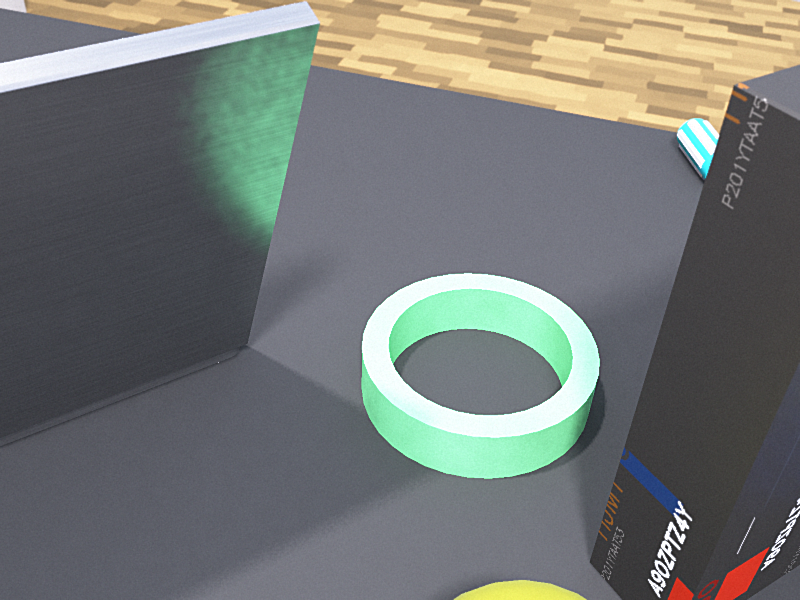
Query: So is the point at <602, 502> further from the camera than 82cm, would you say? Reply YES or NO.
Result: NO
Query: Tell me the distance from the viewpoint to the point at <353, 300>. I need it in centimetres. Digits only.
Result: 42.0
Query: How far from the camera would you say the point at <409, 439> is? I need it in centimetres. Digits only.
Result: 34.1
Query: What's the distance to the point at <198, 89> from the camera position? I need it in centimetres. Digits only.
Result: 22.4
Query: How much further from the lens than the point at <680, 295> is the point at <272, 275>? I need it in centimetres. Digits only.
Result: 20.3
